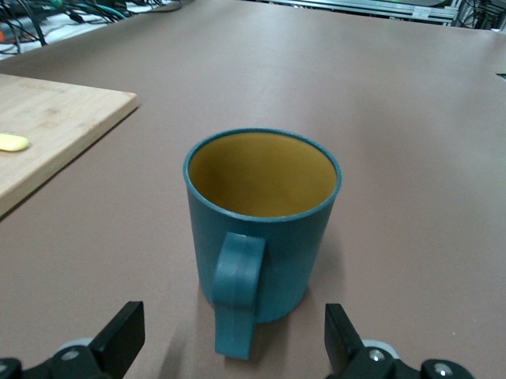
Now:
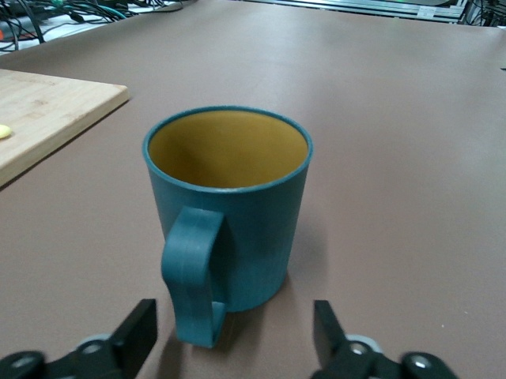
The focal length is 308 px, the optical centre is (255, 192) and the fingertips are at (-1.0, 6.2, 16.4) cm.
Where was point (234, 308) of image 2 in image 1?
[262, 319]
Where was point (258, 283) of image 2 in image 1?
[285, 296]
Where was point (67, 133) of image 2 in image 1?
[83, 143]
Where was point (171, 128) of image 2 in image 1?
[205, 151]
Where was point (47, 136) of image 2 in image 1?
[64, 147]
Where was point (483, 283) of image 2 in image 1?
[488, 290]
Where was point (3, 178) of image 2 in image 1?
[25, 190]
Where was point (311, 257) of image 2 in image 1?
[328, 267]
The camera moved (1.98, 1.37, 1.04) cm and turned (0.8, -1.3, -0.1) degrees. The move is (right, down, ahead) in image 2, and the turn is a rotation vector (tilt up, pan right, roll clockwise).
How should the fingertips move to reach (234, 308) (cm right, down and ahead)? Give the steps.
Same point in image 1: (262, 319)
Lens distortion: small
Corrected for the turn = (262, 319) rotated by (-0.8, 1.3, 0.1) degrees = (269, 324)
Parallax in x = 269 - 234 = 35 px
Pixels from centre = 269 - 255 = 14 px
Depth = (focal length * move right - pixels from centre * move ahead) / parallax = (308 * 1.98 - 14 * 1.04) / 35 = (609.84 - 14.56) / 35 = 595.28 / 35 = 17.0 cm
Right of the camera = (x - centre x) * depth / focal length = (234 - 255) * 17.0 / 308 = -1.2 cm
Down from the camera = (y - centre y) * depth / focal length = (308 - 192) * 17.0 / 308 = 6.4 cm
Offset = (right, down, depth) - fingertips = (-1.2, 6.4, 17.0) - (-1.0, 6.2, 16.4) = (-0.2, 0.2, 0.6) cm
Would closing now pinch that exact spot? maybe
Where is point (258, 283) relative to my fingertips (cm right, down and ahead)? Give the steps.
Same point in image 1: (285, 296)
Lens distortion: small
Corrected for the turn = (285, 296) rotated by (-0.8, 1.3, 0.1) degrees = (292, 301)
Parallax in x = 292 - 258 = 34 px
Pixels from centre = 292 - 255 = 37 px
Depth = (focal length * move right - pixels from centre * move ahead) / parallax = (308 * 1.98 - 37 * 1.04) / 34 = (609.84 - 38.48) / 34 = 571.36 / 34 = 16.8 cm
Right of the camera = (x - centre x) * depth / focal length = (258 - 255) * 16.8 / 308 = 0.2 cm
Down from the camera = (y - centre y) * depth / focal length = (283 - 192) * 16.8 / 308 = 5.0 cm
Offset = (right, down, depth) - fingertips = (0.2, 5.0, 16.8) - (-1.0, 6.2, 16.4) = (1.2, -1.2, 0.4) cm
Would closing now pinch that exact spot? maybe
